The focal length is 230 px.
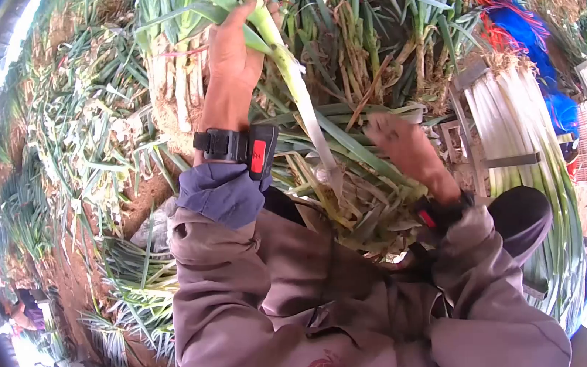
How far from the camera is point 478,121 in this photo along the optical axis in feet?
1.645

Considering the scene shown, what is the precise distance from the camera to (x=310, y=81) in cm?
71.3

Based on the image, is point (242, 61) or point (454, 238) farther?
point (454, 238)

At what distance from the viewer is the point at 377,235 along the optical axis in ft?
1.839

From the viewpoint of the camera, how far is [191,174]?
0.808ft

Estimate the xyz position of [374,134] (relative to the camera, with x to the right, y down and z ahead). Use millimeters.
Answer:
(132, -80, 353)

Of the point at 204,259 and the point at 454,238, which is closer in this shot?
the point at 204,259

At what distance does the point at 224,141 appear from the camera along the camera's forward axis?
25.1 centimetres

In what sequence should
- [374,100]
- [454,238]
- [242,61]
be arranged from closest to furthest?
[242,61] → [454,238] → [374,100]

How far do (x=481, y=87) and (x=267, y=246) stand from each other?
2.235 feet

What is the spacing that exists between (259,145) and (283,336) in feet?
0.761

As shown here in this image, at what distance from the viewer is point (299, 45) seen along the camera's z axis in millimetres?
775

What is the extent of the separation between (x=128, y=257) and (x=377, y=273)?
108.1 cm

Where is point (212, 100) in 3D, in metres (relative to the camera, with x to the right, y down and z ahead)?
(-0.096, -0.097, 0.244)

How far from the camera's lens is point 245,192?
0.809ft

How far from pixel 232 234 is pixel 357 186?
386 millimetres

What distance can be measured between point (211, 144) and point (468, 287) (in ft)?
1.317

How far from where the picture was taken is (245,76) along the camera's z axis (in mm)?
254

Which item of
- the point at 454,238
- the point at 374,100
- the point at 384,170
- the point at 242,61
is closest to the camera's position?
the point at 242,61

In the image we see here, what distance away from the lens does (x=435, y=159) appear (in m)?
0.297

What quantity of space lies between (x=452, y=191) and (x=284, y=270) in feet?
0.959

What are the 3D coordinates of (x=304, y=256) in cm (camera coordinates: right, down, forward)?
(1.6, 11.7, 35.4)

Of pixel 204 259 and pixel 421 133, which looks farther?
pixel 421 133
